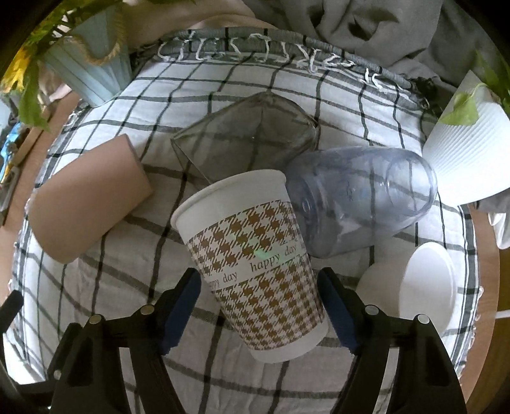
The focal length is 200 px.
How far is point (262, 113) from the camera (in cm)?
11.9
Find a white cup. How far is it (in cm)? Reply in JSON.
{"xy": [406, 286], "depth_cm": 7.8}
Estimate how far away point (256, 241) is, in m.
0.08
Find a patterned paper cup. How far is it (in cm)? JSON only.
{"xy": [238, 227], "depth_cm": 8.0}
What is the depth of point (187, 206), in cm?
8.4
